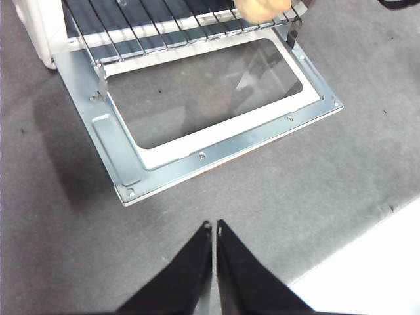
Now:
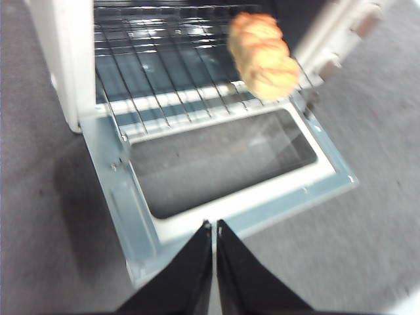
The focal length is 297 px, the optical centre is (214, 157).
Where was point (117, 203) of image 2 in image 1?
[99, 133]
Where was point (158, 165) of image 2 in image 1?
[140, 101]
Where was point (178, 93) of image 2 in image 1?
[155, 24]
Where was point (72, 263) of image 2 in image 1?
[62, 195]
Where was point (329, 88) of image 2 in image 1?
[314, 21]
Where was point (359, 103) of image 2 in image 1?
[345, 33]
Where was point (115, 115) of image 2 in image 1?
[89, 48]
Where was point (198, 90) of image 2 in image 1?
[176, 21]
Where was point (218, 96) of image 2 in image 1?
[198, 26]
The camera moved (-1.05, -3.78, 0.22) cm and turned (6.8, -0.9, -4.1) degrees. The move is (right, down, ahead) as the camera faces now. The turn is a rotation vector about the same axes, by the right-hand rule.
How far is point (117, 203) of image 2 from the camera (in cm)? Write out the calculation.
Match in image 1: (99, 133)
Lens distortion: small
Corrected for the turn = (99, 133) rotated by (-6.8, 0.9, 4.1) degrees = (106, 160)
Disparity in y = 160 - 203 = -43 px
Pixels from centre = 160 - 157 = 3 px
Depth = (focal length × move down - pixels from centre × move ahead) / disparity = (297 × (-3.78) - 3 × 0.22) / (-43) = (-1122.66 - 0.66) / (-43) = -1123.32 / (-43) = 26.1 cm
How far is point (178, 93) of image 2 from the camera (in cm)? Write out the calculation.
Match in image 1: (155, 24)
Lens distortion: small
Corrected for the turn = (155, 24) rotated by (-6.8, 0.9, 4.1) degrees = (170, 61)
Disparity in y = 61 - 93 = -32 px
Pixels from centre = 61 - 157 = -96 px
Depth = (focal length × move down - pixels from centre × move ahead) / disparity = (297 × (-3.78) - (-96) × 0.22) / (-32) = (-1122.66 - (-21.12)) / (-32) = -1101.54 / (-32) = 34.4 cm
